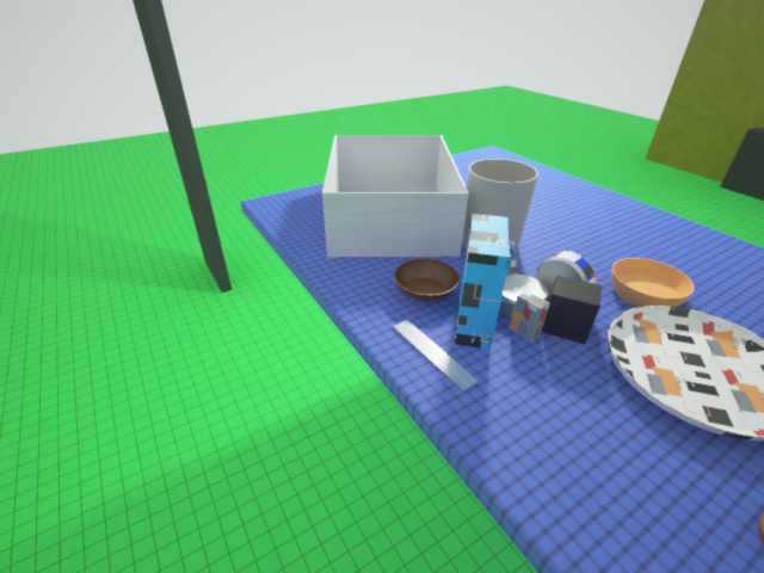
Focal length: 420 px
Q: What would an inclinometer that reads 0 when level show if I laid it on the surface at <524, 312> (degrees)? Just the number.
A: 90
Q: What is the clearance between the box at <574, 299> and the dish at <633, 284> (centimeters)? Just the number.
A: 8.7
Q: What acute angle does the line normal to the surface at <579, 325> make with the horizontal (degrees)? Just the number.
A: 0
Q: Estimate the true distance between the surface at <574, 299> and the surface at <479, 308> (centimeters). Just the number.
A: 13.7
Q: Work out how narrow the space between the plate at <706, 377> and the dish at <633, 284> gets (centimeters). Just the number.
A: 0.7
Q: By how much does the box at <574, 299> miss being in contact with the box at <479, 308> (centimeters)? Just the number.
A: 7.3
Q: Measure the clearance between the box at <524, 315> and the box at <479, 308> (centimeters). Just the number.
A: 2.8
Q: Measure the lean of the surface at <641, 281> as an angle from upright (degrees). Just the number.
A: 89
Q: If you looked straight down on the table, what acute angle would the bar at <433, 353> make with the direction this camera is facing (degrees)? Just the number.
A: 36
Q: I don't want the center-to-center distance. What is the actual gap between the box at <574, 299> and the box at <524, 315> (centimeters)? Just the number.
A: 0.7
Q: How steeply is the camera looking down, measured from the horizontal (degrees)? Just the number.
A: 36
